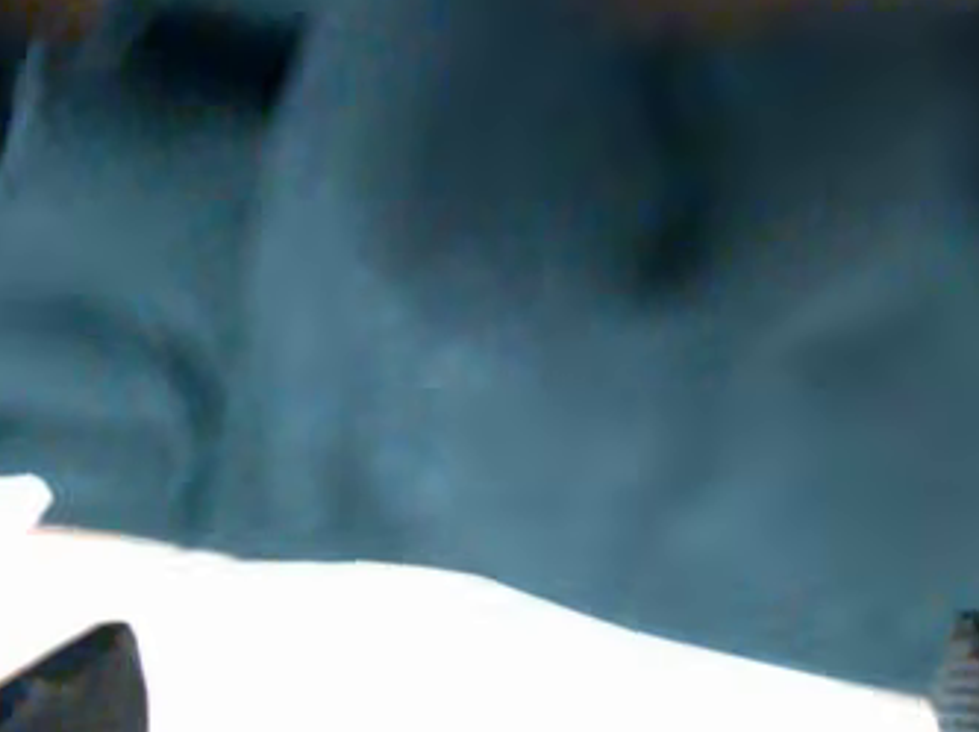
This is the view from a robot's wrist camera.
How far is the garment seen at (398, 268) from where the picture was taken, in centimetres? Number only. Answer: 18.0
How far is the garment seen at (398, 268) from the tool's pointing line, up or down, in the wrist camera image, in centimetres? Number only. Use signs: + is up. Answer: +1.0
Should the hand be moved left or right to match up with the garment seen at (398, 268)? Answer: left
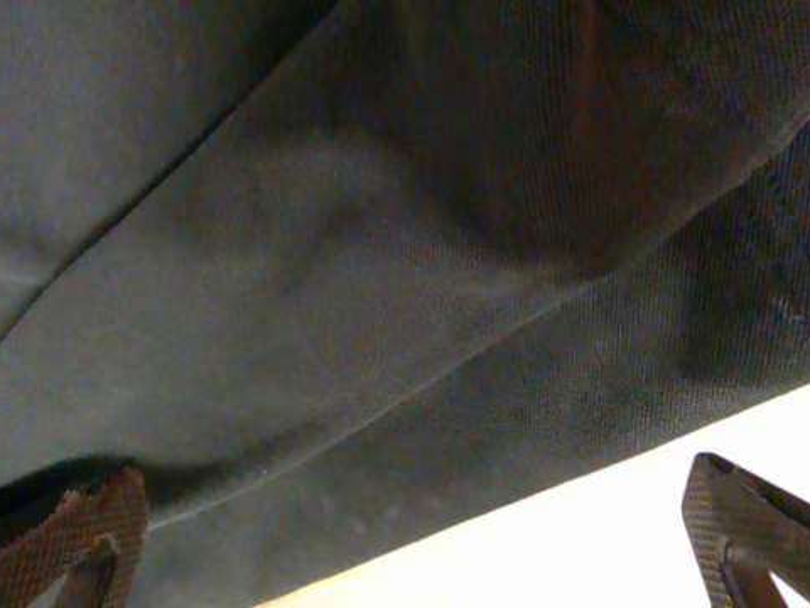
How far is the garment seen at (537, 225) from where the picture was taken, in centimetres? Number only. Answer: 12.1
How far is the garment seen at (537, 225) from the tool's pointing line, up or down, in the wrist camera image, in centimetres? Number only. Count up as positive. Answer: +3.6
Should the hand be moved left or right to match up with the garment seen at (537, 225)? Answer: right
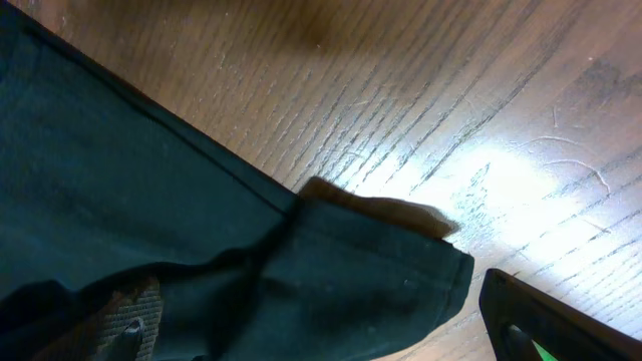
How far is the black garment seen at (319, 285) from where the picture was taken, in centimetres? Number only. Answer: 16.5
